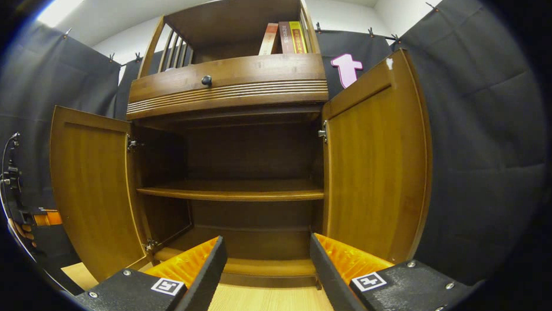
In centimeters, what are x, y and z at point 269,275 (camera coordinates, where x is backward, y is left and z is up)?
(-49.3, 1.2, -43.8)

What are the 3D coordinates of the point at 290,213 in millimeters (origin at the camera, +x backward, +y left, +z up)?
(-861, -72, -313)

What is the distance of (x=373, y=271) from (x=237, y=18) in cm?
91.0

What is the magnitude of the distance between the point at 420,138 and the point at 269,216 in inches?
32.39

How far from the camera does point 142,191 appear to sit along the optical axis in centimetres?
44.5

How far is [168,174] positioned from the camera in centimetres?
63.6

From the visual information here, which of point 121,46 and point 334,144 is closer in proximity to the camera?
point 334,144

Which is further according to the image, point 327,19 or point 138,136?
point 327,19

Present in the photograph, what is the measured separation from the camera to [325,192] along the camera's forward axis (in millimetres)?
439

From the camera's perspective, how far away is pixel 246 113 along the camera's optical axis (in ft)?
1.355

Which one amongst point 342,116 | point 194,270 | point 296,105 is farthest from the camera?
point 296,105

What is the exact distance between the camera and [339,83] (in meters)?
0.939

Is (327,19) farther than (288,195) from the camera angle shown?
Yes

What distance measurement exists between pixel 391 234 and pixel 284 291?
0.536 m

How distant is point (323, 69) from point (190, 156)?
0.695m

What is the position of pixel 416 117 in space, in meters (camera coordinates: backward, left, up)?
(-0.135, -0.131, 0.037)

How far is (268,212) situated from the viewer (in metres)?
0.861

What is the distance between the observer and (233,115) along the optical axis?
1.382 ft

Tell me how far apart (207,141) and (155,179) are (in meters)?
0.321

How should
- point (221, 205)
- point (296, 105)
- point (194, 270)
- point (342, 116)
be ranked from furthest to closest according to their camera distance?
point (221, 205), point (296, 105), point (342, 116), point (194, 270)

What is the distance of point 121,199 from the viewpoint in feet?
1.259

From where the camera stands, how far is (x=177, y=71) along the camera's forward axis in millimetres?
388

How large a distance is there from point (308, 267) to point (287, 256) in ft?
0.370
